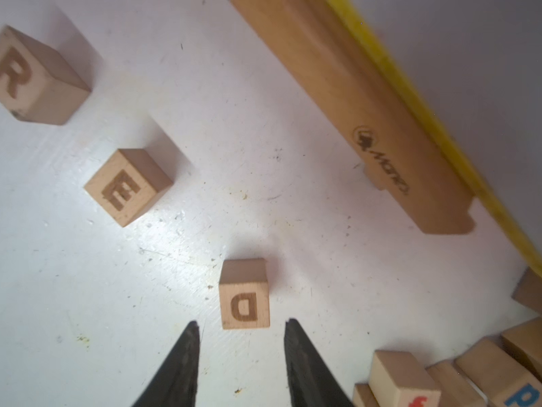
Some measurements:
Q: Need to know how much deeper the spot at column 27, row 248 is than the spot near column 388, row 141. (Unit: millimetres) No need to be exact. Say it as you would aloud.
A: forty-two millimetres
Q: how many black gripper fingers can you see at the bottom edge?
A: two
Q: Where along the depth axis is the spot at column 509, row 328, counting from the camera, in millimetres? No need to be exact. Say it as you would aloud.
A: one hundred ninety-five millimetres
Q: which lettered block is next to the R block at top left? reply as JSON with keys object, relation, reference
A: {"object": "E block", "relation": "next to", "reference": "R block"}
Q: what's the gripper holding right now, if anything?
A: nothing, it's empty
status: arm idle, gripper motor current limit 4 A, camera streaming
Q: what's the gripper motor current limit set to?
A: 4 A
Q: Checking: how far is the spot at column 269, row 206 from my camera right now, in millimetres? No need to be exact. Say it as you would aloud.
A: one hundred fifty-eight millimetres
